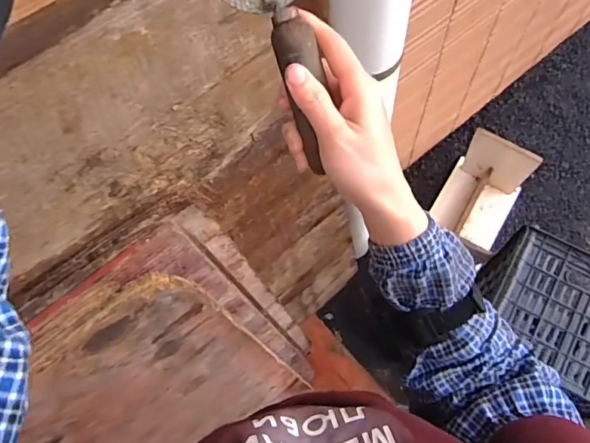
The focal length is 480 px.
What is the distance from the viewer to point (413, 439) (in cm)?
29.5

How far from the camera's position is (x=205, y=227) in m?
0.713

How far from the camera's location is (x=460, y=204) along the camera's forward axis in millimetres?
1451

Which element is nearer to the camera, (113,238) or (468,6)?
(113,238)

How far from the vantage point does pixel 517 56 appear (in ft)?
4.803

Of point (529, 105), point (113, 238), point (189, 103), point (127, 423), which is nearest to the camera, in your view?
point (189, 103)

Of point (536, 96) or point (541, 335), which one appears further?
point (536, 96)

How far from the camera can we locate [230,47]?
0.540 m

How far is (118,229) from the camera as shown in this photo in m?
0.631

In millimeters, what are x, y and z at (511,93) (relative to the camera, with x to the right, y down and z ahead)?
(761, -447, 1604)

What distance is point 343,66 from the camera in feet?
1.038

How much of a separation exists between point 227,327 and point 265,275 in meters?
0.247

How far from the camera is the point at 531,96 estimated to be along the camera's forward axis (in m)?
1.593

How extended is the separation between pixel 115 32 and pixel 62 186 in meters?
0.186

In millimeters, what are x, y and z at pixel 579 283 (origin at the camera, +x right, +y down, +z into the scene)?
(591, 129, 946)

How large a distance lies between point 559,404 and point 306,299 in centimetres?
95.0

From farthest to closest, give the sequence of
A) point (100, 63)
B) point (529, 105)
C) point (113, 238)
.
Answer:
point (529, 105), point (113, 238), point (100, 63)

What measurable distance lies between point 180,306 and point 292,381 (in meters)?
0.539

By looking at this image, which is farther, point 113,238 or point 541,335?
point 541,335

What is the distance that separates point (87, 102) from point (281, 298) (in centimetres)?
77.0

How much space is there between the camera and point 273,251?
37.97 inches

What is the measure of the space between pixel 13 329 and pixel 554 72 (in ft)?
6.090

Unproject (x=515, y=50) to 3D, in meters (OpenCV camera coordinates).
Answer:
(0.675, -0.524, 1.395)
